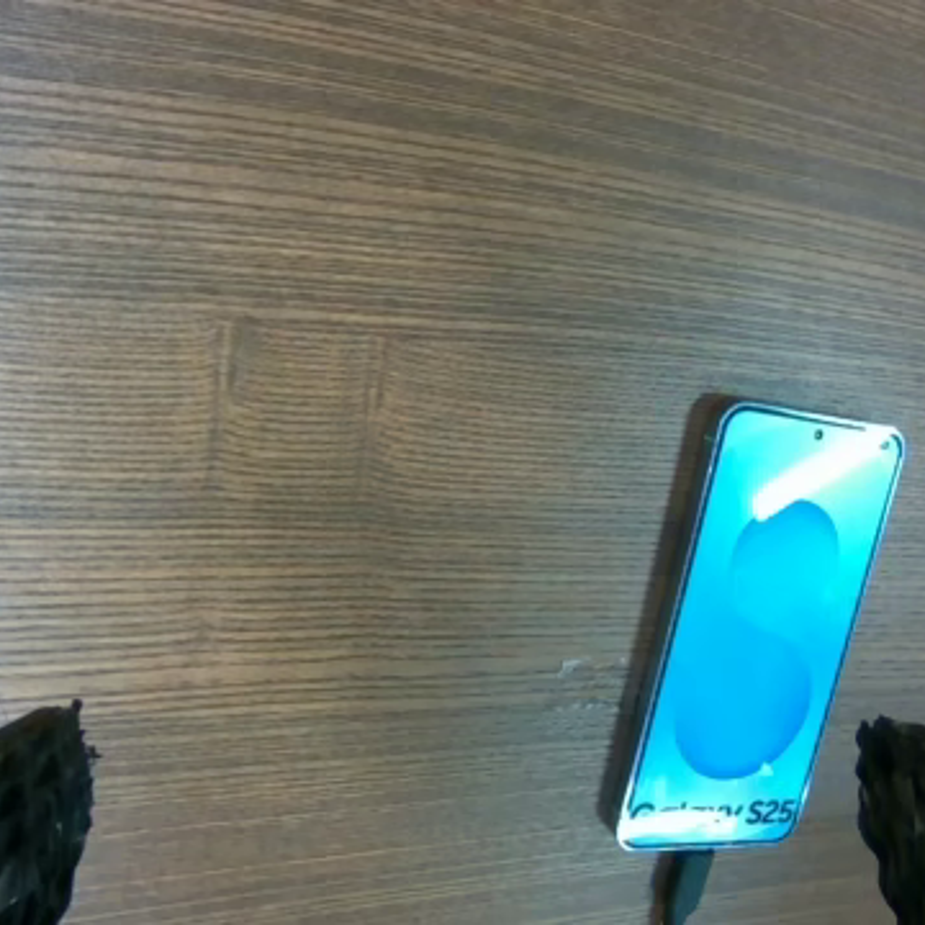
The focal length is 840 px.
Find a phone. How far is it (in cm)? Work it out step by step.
Position in the image: (795, 479)
Opposite edges: (709, 847), (811, 414)
Apparent span = √((811 - 709)² + (847 - 414)²) = 445 px
Actual span ≈ 14.5 cm
Distance from the camera = focal length × actual span / apparent span = 840 × 14.5 / 445 = 27.4 cm
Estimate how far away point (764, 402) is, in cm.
24.6
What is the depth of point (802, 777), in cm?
27.9
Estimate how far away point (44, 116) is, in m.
0.174
